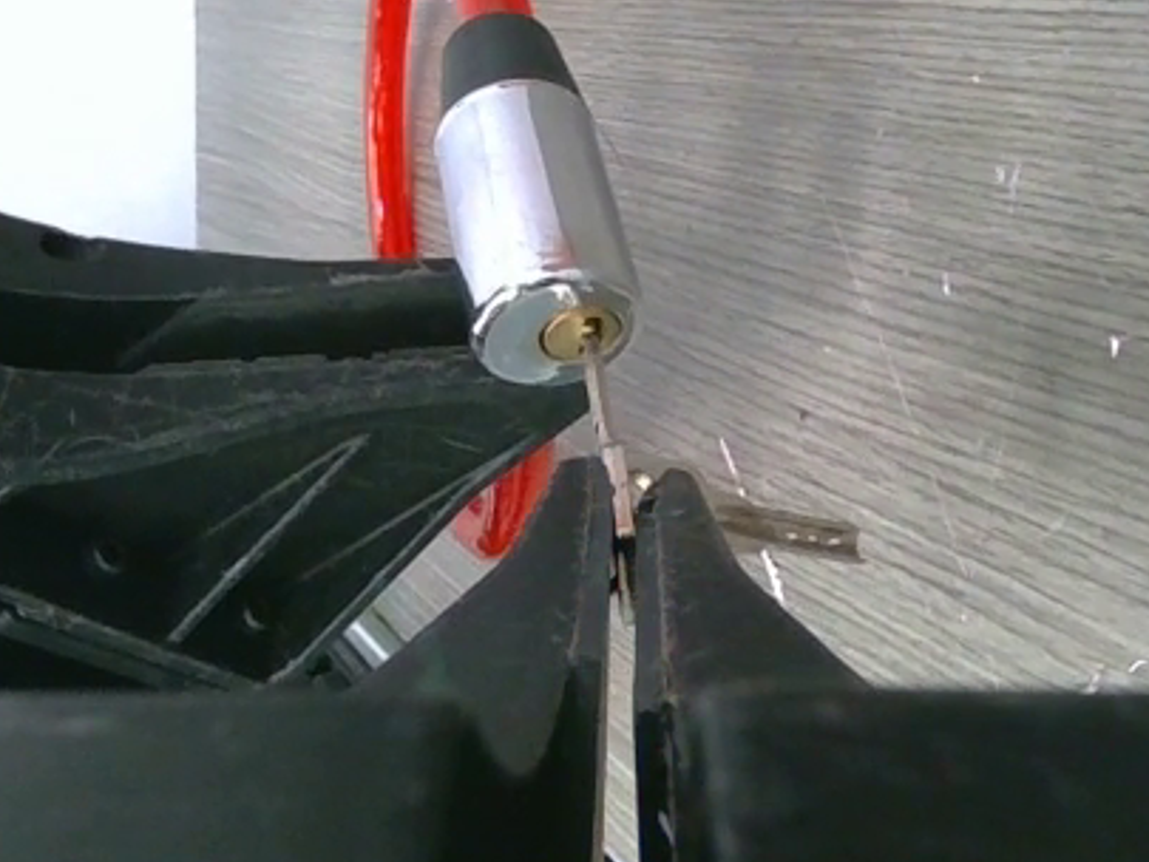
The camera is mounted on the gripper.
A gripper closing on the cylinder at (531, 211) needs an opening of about 2.3cm.
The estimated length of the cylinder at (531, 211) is 4.6cm.
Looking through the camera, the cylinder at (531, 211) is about 16.9cm away.
